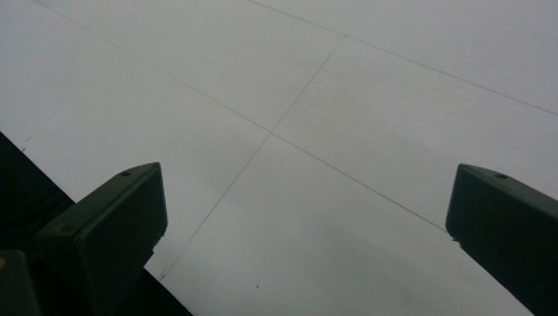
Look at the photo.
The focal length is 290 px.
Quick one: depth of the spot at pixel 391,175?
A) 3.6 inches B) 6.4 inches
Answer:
B
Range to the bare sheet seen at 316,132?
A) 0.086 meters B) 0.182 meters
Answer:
B
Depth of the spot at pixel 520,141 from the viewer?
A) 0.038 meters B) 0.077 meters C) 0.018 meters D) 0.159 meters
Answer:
D
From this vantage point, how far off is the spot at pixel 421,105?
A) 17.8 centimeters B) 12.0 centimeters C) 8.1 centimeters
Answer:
A
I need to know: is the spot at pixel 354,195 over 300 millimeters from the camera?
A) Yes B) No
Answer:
B
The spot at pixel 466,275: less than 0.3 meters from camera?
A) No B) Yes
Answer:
B
